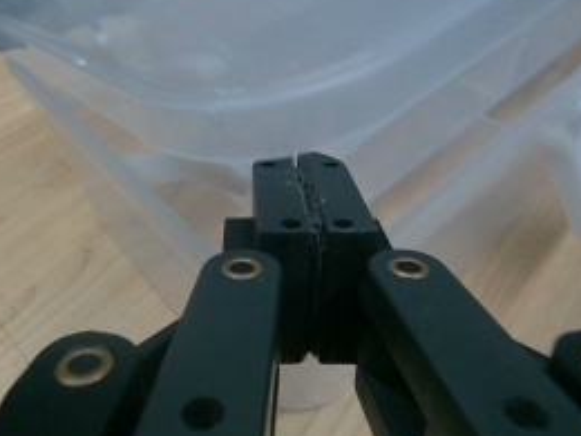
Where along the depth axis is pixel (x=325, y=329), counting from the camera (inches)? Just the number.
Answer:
3.5
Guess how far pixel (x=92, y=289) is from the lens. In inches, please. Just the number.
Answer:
9.2
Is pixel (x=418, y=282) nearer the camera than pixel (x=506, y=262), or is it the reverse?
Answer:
pixel (x=418, y=282)
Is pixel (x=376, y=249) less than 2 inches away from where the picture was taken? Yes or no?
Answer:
No.
